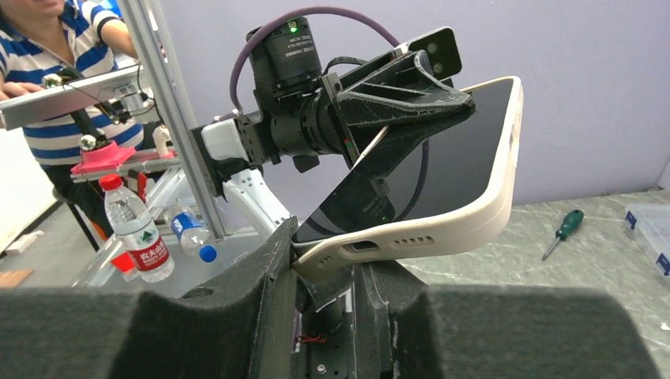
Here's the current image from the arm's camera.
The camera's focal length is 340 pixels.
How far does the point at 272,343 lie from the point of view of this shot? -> Approximately 8.4 cm.
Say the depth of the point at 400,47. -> I'd estimate 27.3 cm.
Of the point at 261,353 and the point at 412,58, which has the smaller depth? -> Pretty sure it's the point at 261,353.
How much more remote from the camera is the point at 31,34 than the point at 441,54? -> I'd say 73.4 cm.
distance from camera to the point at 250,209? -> It's 52.5 cm away.
